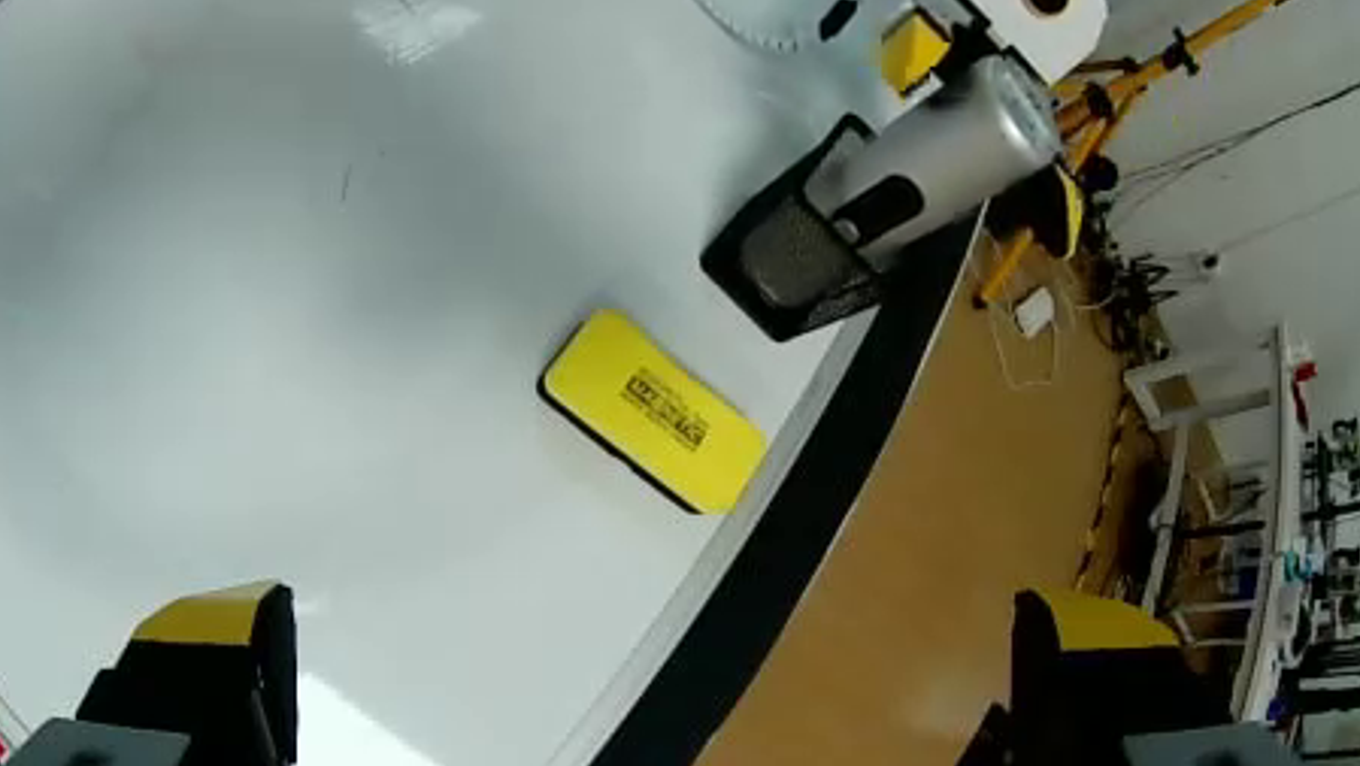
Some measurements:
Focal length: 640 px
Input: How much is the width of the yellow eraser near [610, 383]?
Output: Width-wise, the yellow eraser near [610, 383] comes in at 5.2 cm.
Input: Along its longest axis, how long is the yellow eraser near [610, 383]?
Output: The real-world length of the yellow eraser near [610, 383] comes to approximately 11.0 cm.
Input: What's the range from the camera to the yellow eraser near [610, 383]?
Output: The camera is separated from the yellow eraser near [610, 383] by 29.5 cm.
